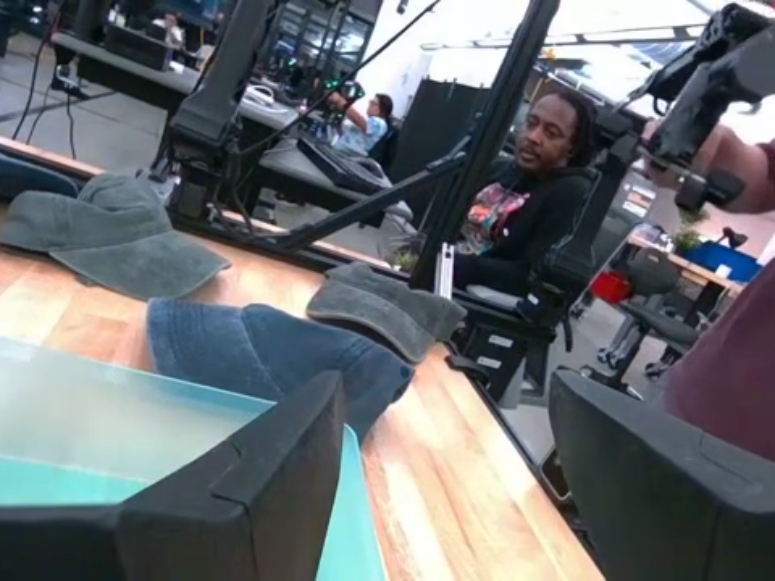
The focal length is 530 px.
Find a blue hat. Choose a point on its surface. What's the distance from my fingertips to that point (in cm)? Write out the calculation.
Where the fingertips would meet: pixel (440, 387), depth ≈ 11.0 cm
Blue hat: pixel (252, 352), depth ≈ 40.9 cm
Forward = object depth − fingertip depth = 40.9 − 11.0 = 29.9 cm
Right of the fingertips ≈ -11.9 cm
Down from the fingertips ≈ 2.5 cm
Total distance = √(forward² + right² + down²) = √(29.9² + (-11.9)² + 2.5²) = 32.3 cm
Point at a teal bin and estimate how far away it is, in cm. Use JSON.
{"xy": [16, 425], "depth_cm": 28.4}
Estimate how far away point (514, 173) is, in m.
1.60
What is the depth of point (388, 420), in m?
0.47
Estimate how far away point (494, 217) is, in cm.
163.7
